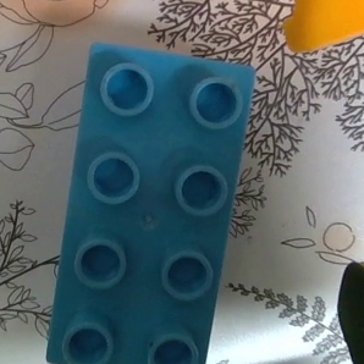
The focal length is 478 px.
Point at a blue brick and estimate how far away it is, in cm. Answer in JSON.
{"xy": [149, 210], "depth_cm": 9.0}
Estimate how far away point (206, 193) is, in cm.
9.0
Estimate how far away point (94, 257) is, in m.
0.090
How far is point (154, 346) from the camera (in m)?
0.088
